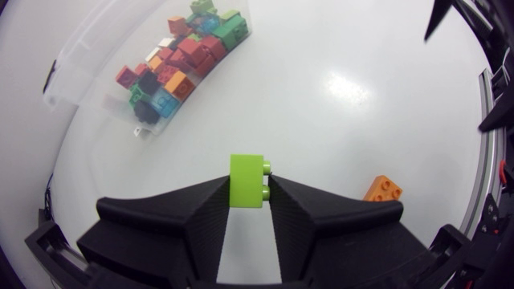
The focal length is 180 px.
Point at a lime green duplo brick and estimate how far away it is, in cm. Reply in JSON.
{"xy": [247, 181], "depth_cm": 10.4}
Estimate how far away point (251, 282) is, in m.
0.151
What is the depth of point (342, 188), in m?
0.164
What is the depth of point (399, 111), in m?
0.169
